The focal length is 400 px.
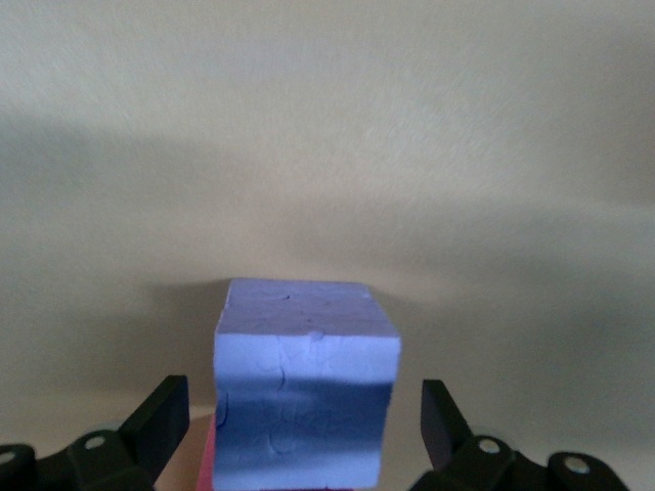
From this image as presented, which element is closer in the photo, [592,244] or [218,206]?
[218,206]

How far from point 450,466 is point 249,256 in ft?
0.37

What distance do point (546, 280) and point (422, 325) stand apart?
66mm

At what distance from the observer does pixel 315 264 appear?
0.18 metres

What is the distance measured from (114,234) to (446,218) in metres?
0.14

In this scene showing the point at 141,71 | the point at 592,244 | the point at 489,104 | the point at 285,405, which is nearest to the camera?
the point at 285,405

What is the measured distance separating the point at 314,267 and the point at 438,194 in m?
0.06

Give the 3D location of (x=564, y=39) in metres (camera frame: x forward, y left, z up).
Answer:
(0.168, -0.100, 0.090)

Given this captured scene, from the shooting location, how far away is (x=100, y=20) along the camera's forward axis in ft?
0.47

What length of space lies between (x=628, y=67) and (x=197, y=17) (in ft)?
0.60

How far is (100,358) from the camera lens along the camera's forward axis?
0.17 metres

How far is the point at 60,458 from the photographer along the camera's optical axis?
10.4cm

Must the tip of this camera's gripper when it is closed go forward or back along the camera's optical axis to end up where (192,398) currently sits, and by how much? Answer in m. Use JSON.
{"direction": "forward", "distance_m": 0.019}

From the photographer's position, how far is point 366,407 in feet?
0.42

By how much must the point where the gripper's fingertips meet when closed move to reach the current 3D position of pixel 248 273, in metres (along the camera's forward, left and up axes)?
(0.008, 0.026, 0.052)

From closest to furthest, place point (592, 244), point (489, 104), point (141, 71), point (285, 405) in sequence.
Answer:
point (285, 405), point (141, 71), point (489, 104), point (592, 244)

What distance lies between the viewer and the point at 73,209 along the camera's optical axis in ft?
0.51

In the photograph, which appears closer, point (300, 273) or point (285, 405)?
point (285, 405)

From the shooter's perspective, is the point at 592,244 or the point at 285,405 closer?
the point at 285,405

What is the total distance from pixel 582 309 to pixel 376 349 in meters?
0.14

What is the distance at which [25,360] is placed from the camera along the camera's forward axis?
6.61 inches

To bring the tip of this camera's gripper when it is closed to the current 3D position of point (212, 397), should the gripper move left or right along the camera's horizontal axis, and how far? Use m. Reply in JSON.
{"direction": "left", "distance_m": 0.045}

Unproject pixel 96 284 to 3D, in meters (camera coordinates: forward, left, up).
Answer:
(0.165, 0.098, -0.015)

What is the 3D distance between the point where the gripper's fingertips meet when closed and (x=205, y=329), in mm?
54

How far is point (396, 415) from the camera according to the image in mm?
201

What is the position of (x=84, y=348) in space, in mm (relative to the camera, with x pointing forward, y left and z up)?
(170, 107, -43)

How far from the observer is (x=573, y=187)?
0.18 metres
